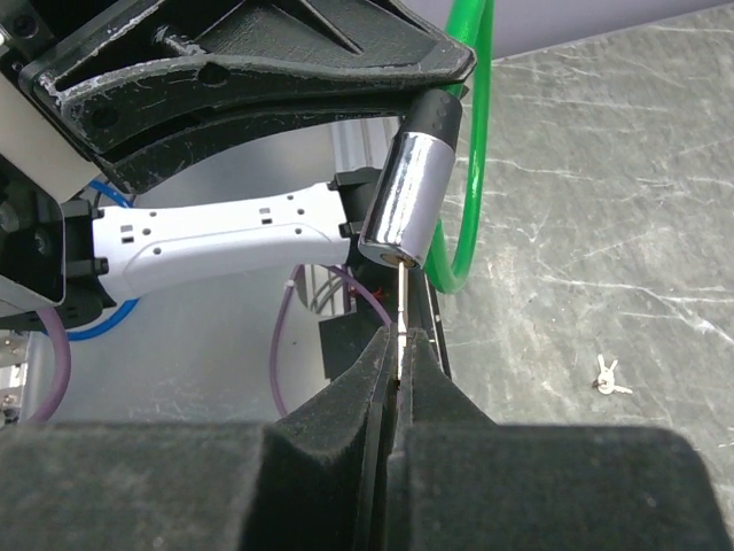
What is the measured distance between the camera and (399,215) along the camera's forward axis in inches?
5.77

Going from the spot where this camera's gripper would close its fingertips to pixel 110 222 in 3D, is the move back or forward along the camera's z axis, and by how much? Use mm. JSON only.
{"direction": "forward", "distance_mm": 260}

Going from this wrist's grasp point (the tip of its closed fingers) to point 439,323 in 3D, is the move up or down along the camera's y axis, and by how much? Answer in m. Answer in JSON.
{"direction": "down", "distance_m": 0.034}

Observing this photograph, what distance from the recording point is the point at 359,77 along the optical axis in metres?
0.160

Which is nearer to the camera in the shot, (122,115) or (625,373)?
(122,115)

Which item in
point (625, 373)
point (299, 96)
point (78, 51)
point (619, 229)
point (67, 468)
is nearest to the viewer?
point (67, 468)

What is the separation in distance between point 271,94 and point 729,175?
1.831ft

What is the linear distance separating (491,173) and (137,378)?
1.578ft

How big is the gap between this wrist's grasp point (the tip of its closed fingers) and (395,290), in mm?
407

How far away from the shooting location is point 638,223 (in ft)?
1.704

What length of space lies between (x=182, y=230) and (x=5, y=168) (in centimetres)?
25.4

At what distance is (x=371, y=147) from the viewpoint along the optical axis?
64.0 centimetres

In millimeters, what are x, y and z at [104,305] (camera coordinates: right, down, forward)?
(-208, 24, 422)

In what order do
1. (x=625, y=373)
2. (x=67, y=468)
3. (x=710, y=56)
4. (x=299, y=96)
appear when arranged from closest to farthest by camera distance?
(x=67, y=468) < (x=299, y=96) < (x=625, y=373) < (x=710, y=56)

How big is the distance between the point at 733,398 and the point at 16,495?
56.0 centimetres

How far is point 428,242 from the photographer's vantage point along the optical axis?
0.151m

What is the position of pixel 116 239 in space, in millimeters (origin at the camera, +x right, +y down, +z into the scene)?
(-192, -28, 406)

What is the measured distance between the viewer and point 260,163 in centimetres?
67.5

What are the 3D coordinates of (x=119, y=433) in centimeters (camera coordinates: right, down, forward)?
(-1.6, 1.1, 3.5)

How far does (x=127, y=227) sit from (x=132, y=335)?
26.3cm

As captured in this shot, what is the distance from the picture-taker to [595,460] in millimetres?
30

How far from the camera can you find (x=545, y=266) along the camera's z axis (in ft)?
1.739

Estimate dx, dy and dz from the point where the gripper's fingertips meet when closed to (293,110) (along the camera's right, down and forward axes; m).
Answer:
(-0.036, -0.074, 0.025)

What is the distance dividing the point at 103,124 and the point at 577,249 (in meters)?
0.485

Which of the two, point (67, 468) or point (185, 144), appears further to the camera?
point (185, 144)

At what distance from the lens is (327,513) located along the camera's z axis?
0.173ft

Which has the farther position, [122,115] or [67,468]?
[122,115]
